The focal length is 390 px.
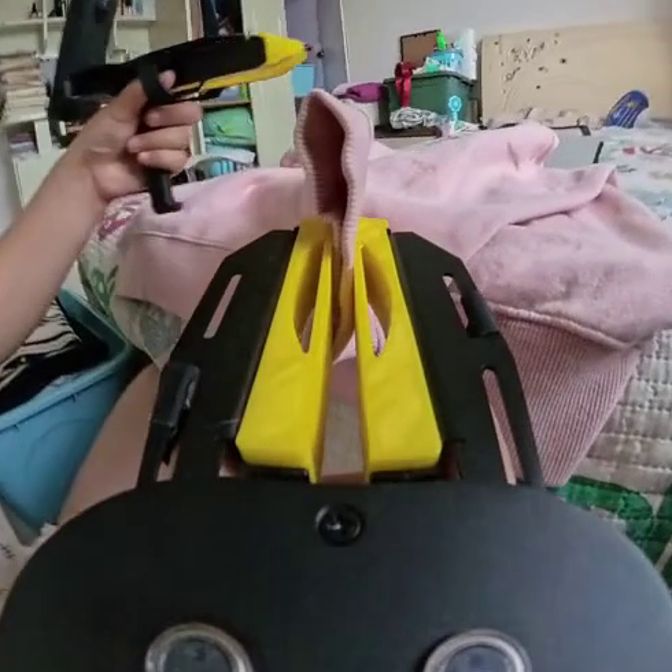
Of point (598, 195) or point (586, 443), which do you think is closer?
point (586, 443)

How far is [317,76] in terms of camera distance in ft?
11.851

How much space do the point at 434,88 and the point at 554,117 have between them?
0.984m

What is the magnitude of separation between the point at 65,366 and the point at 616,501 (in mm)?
916

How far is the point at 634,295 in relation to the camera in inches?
7.54

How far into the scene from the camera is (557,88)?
2.205 metres

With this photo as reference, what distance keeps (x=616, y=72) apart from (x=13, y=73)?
4.416 meters

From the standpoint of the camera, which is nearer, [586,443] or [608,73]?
[586,443]

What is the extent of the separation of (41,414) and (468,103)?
3.327 meters

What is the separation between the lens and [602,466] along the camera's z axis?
216 millimetres

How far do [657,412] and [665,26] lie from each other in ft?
10.672

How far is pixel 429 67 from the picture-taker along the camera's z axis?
2.508 meters

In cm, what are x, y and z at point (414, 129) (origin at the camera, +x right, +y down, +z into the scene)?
(59.6, -151.4, 257.8)

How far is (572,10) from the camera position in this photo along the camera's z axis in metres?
1.888

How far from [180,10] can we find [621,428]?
153.40 inches

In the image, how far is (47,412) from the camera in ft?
2.317

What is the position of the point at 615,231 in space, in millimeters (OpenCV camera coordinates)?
(268, -85, 306)

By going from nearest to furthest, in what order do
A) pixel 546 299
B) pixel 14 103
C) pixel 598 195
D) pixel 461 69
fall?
pixel 546 299 < pixel 598 195 < pixel 14 103 < pixel 461 69

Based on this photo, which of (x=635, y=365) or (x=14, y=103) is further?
(x=14, y=103)

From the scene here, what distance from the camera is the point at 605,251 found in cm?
21.9

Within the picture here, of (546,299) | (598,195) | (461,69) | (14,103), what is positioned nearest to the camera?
(546,299)

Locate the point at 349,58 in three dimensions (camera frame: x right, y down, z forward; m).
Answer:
(0.120, -2.801, 3.286)

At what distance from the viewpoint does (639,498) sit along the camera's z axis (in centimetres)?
19.5
